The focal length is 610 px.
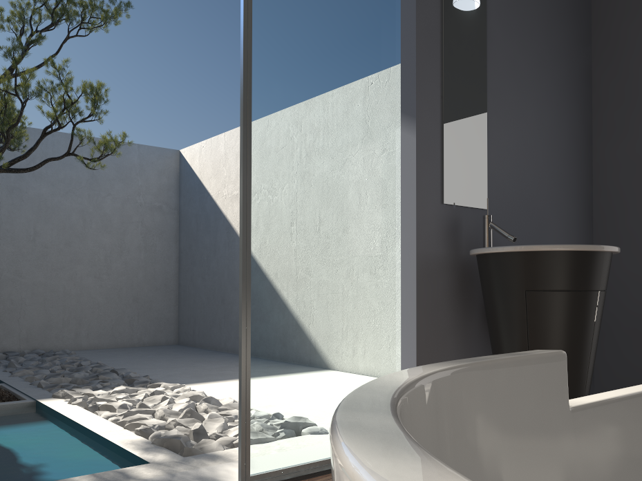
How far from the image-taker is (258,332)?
2463 millimetres

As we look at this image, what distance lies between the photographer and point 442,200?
3046 mm

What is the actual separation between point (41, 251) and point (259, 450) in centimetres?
600

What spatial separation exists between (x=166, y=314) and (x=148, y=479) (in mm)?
6134

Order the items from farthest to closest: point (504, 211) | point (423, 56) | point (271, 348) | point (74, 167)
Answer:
point (74, 167)
point (504, 211)
point (423, 56)
point (271, 348)

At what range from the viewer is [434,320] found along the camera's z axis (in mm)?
2965

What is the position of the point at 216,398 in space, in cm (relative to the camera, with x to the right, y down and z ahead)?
(-76, 114, 436)

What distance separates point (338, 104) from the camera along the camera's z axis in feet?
9.22

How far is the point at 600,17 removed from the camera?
13.2ft

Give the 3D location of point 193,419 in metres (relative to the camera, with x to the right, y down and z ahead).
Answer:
(-0.73, 1.03, 3.45)

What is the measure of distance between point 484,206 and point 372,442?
3068 millimetres

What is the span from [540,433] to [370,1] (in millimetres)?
2637

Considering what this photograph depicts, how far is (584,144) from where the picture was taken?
3.95m

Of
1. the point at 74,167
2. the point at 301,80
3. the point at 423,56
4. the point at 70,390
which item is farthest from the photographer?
the point at 74,167

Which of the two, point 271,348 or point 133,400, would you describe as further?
point 133,400

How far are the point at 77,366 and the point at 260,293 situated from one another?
170 inches

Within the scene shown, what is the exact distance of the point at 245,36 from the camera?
2.50 m

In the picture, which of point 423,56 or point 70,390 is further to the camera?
point 70,390

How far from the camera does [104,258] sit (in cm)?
794

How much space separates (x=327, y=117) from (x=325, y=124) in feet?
0.12

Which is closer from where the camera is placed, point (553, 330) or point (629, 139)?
point (553, 330)

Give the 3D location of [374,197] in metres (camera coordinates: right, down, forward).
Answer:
(0.26, -0.20, 2.92)

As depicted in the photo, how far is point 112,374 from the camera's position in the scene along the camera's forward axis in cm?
525
